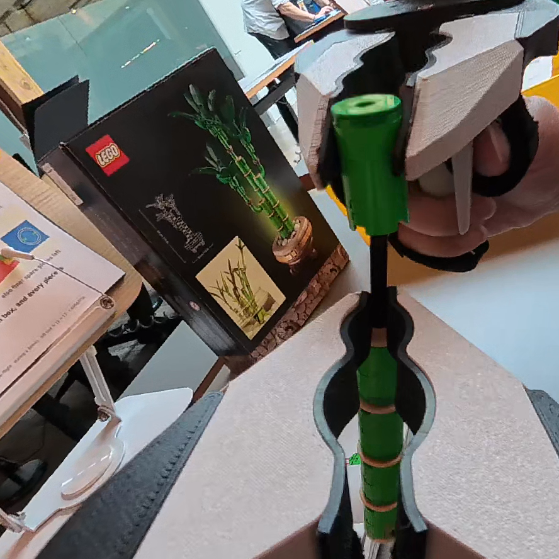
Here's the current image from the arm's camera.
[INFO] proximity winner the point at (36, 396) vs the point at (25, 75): The point at (36, 396)
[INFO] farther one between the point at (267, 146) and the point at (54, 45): The point at (54, 45)
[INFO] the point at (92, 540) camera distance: 3 inches
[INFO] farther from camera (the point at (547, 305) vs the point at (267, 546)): The point at (547, 305)
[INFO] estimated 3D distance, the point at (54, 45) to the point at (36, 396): 208 inches
